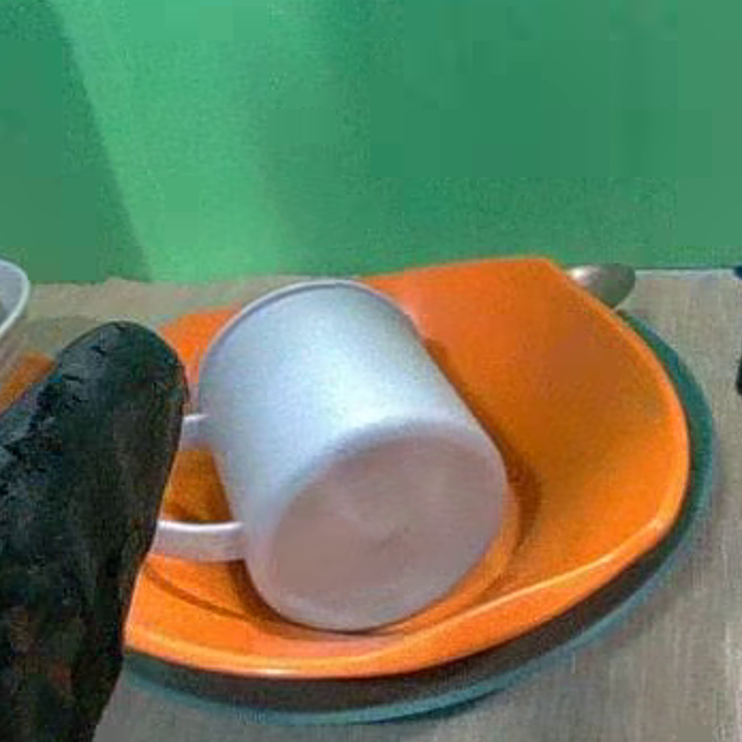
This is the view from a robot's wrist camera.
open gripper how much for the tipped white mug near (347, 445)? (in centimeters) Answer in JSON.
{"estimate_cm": 10.6}
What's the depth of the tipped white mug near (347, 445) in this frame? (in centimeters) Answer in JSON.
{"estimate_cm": 22.8}
